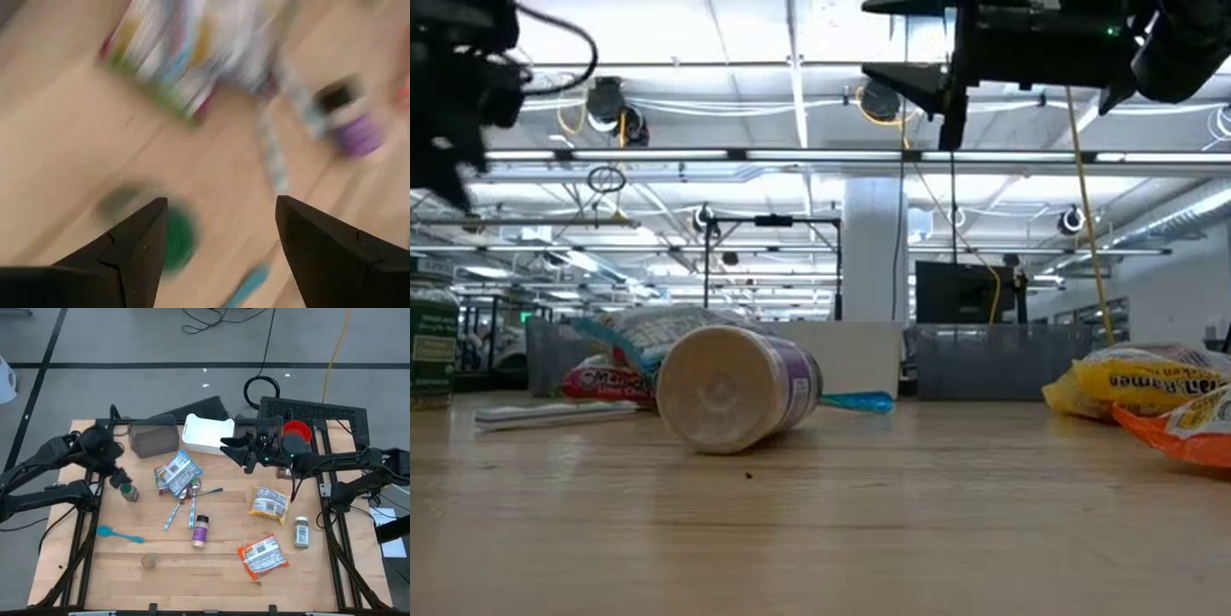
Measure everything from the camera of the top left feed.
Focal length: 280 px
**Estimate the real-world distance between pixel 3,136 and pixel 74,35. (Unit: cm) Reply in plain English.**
Around 10.0 cm, point to point.

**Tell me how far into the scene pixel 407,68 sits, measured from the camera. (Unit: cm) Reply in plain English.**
It's 44.8 cm away.

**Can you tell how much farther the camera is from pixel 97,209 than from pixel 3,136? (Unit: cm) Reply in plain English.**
Pixel 97,209 sits 3.1 cm further back.

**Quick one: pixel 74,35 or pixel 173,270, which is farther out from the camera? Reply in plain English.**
Pixel 173,270, I'd say.

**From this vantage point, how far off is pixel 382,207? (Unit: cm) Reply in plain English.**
I'd estimate 42.7 cm.

